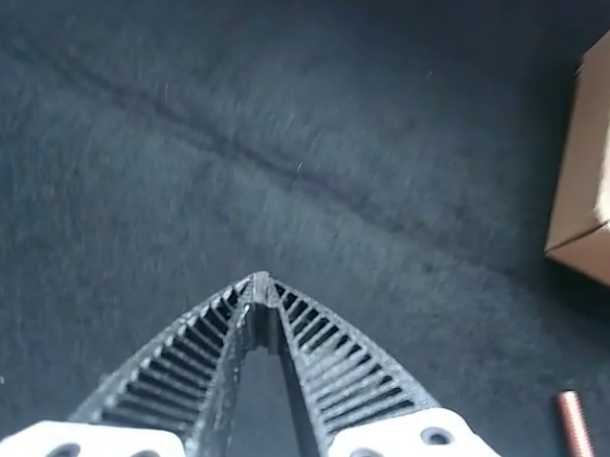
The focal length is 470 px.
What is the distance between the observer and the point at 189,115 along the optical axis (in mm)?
197

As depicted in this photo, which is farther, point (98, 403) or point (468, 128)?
point (468, 128)

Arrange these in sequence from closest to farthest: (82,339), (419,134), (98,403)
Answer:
(98,403)
(82,339)
(419,134)

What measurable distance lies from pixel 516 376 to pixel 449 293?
0.130 ft

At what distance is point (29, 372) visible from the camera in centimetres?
15.0

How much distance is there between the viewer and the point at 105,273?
0.165 metres

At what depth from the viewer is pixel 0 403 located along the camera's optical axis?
146 mm

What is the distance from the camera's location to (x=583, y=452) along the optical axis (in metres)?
0.179

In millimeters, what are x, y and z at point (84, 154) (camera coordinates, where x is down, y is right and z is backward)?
(-28, -84, -181)

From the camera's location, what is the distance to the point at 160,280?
169mm

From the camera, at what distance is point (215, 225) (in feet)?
0.594

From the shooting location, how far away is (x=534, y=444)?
177 mm

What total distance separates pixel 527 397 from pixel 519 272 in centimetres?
5.1

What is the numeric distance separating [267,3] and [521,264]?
17.1 centimetres

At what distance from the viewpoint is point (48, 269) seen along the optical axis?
0.162 metres

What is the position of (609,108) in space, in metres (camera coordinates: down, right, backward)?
(-0.054, 0.137, -0.215)

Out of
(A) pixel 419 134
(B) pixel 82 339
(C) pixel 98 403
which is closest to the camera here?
(C) pixel 98 403

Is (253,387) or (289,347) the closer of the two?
(289,347)

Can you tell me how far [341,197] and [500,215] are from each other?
7.5cm

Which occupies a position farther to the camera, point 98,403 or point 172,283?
point 172,283

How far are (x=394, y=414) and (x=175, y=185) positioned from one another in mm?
130

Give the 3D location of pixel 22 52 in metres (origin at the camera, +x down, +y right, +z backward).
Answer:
(-0.072, -0.116, -0.195)

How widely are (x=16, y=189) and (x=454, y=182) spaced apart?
0.578 ft
